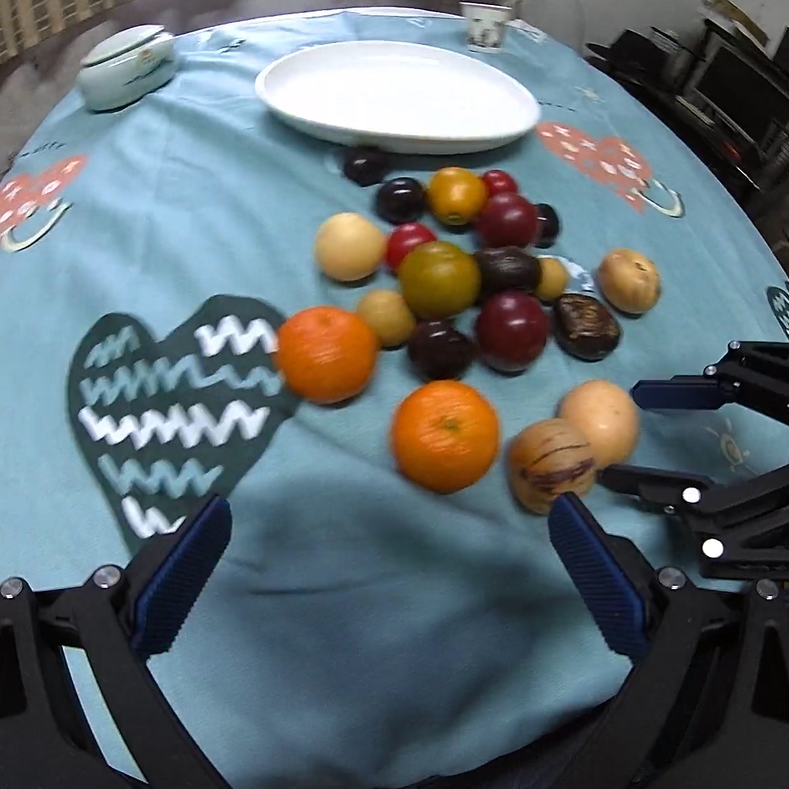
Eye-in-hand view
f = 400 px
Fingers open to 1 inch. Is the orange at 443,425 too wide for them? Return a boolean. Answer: true
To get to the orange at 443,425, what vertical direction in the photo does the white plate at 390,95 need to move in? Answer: down
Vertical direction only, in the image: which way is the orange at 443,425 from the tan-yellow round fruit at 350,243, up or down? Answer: down
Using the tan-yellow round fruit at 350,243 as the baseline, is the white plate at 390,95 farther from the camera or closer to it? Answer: farther
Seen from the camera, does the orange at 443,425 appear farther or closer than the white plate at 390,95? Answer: closer
